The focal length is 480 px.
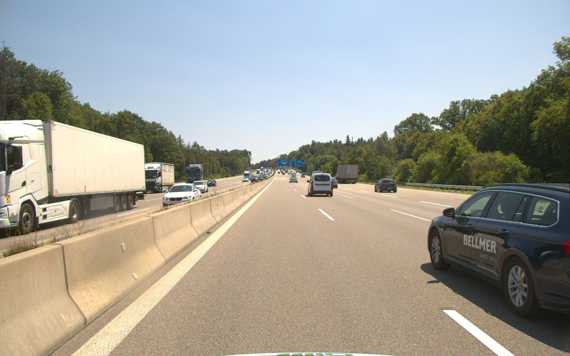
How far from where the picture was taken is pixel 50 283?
4.47 m

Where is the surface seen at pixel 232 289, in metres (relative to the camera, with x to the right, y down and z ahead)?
(-0.78, 1.49, 6.50)

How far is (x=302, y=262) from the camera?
861 cm

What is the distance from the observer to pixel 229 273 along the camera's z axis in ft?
25.0

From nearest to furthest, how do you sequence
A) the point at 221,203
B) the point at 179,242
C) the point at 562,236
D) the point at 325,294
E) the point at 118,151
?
1. the point at 562,236
2. the point at 325,294
3. the point at 179,242
4. the point at 221,203
5. the point at 118,151

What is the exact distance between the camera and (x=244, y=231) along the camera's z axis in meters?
13.3

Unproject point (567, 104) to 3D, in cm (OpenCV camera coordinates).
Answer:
(2673, -645, 4608)

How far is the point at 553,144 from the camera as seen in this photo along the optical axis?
52776 mm

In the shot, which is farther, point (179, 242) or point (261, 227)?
point (261, 227)

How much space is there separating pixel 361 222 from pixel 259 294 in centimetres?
1066

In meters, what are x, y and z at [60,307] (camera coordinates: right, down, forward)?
(-2.17, 1.20, 4.54)

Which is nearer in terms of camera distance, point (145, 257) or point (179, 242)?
point (145, 257)

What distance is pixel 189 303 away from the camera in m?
5.77

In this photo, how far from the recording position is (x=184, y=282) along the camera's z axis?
22.8 ft

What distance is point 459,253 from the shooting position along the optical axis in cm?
725

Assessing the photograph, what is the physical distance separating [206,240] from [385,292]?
235 inches

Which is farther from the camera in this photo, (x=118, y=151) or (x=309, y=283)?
(x=118, y=151)

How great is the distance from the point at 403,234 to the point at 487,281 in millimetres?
6456

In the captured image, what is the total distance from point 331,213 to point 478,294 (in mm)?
14118

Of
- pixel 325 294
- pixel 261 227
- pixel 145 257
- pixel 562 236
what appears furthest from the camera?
pixel 261 227

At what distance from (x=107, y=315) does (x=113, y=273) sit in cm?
98

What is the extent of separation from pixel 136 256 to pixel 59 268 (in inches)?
95.6

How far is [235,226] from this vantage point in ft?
48.4
